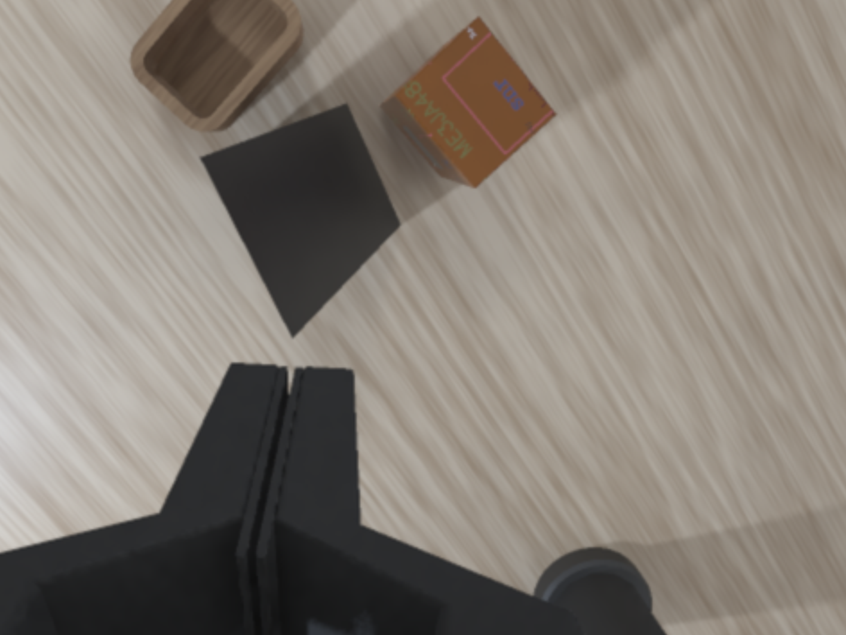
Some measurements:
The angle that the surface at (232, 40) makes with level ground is 0 degrees.
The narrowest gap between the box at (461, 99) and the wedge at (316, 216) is 18 mm.
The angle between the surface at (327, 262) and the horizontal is 68 degrees.
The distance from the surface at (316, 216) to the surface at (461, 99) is 94 mm.
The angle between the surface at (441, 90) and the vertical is 90 degrees.
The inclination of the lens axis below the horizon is 74 degrees.
